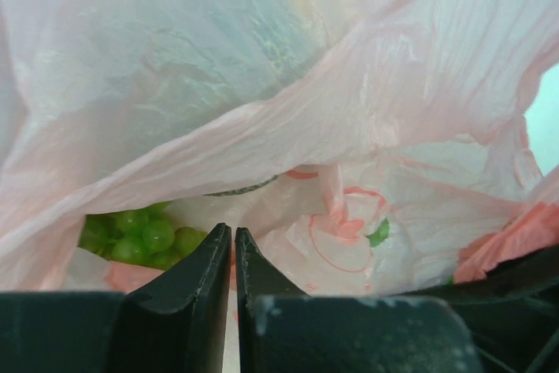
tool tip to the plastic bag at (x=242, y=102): 6 cm.
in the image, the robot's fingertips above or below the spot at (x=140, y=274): Above.
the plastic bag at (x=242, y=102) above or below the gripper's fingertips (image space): Above.
